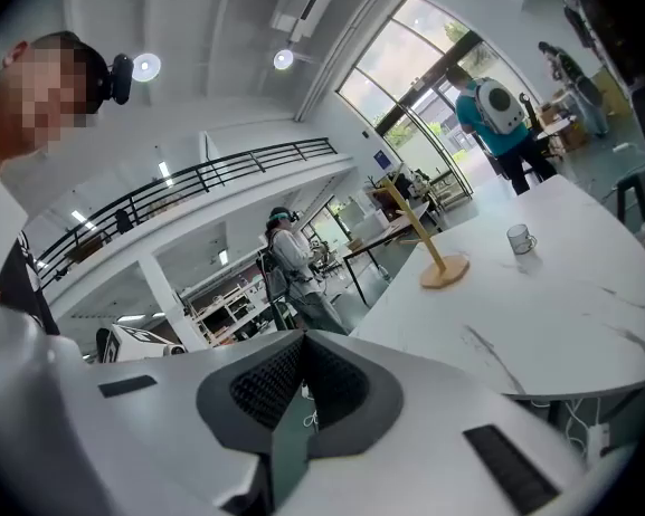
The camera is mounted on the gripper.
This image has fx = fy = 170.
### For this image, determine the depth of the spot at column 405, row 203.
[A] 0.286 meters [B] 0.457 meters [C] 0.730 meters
B

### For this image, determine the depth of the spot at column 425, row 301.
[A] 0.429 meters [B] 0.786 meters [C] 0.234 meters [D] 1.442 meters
A

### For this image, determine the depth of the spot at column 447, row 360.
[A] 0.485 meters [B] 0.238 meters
B

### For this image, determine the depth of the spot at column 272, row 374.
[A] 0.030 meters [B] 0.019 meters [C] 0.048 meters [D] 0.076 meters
D

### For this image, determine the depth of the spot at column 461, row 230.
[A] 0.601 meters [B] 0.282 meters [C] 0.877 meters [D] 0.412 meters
A

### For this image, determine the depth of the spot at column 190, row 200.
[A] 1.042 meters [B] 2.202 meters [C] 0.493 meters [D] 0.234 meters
B

